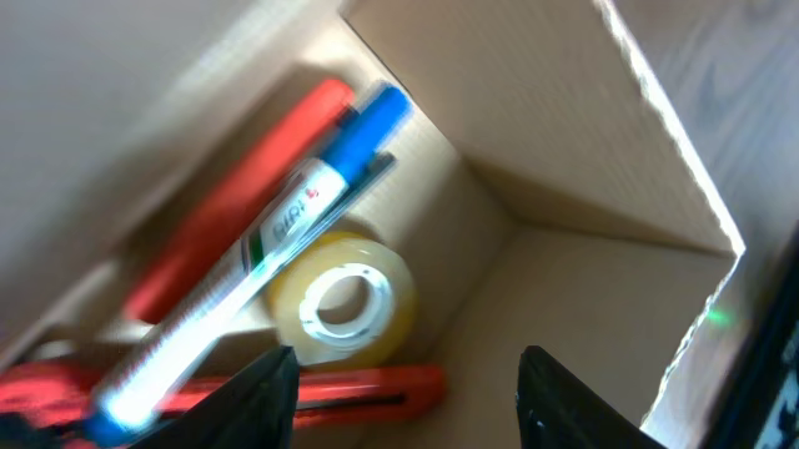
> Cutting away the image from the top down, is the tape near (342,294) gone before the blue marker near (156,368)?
Yes.
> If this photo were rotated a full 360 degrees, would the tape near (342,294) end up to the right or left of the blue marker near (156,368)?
Right.
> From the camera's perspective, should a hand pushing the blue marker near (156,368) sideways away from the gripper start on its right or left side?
Right.
